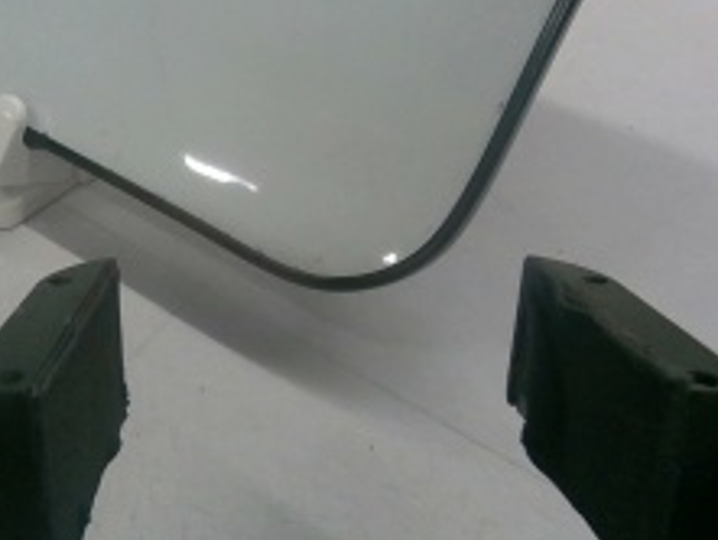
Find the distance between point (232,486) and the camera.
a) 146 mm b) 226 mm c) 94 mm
a

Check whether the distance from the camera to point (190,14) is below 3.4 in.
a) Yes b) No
b

